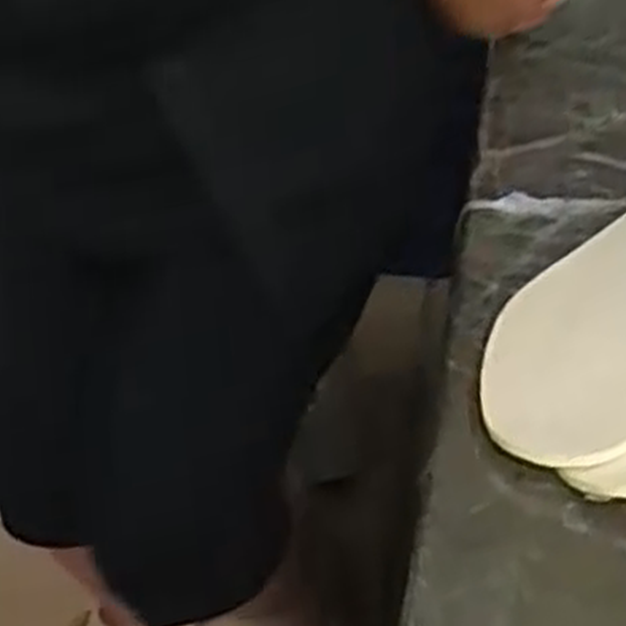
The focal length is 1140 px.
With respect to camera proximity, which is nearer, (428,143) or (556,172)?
(556,172)

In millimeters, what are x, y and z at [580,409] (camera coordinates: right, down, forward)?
(111, 40, 475)

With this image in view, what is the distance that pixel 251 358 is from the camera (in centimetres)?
84.2

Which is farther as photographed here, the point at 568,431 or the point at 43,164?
the point at 43,164

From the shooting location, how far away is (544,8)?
2.285ft

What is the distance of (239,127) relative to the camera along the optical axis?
0.661 metres

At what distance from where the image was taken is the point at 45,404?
2.788 feet

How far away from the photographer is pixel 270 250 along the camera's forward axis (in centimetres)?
75.0

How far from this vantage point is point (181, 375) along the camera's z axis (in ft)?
2.770

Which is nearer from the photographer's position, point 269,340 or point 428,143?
point 428,143

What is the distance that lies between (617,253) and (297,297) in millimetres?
284

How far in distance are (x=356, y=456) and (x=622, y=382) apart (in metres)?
0.940

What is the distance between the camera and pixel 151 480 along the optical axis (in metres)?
0.925

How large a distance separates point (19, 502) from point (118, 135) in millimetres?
408

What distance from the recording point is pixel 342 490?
4.648 ft

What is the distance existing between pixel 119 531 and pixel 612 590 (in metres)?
0.610

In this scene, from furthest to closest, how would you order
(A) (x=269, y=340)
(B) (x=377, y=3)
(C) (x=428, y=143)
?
(A) (x=269, y=340)
(C) (x=428, y=143)
(B) (x=377, y=3)

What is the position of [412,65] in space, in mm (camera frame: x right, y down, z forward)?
(56, -141, 650)

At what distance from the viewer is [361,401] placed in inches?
54.23

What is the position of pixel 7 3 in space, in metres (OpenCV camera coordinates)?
(-0.262, -0.265, 0.981)

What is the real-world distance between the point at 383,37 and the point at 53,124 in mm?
196

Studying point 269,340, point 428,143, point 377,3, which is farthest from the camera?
point 269,340

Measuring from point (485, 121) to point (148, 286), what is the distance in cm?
24.7
